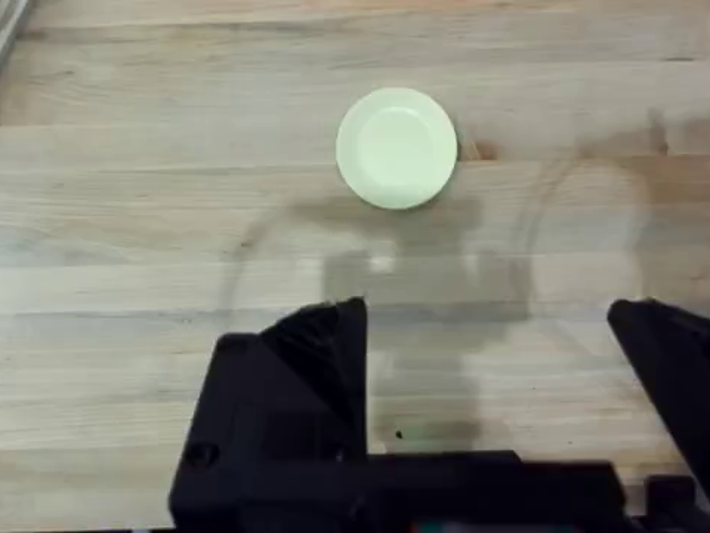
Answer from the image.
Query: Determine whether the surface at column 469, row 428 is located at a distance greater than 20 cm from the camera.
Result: yep
